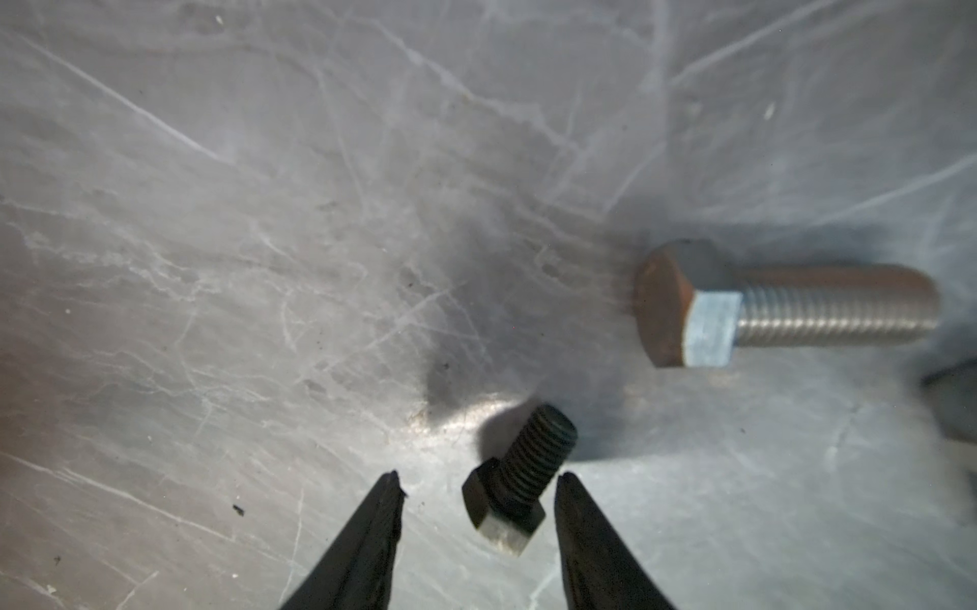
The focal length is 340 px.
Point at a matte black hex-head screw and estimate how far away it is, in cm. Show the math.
Pixel: (504, 488)
Edge pixels: (482, 534), (562, 413)
Size in the image = sqrt((562 - 482)^2 + (534 - 413)^2) = 145 px
True size ≈ 3.9 cm
Distance = focal length * true size / size in the image = 340 * 3.9 / 145 = 9.1 cm
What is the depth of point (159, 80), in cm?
9.2
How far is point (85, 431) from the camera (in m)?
0.14
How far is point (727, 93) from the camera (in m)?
0.07
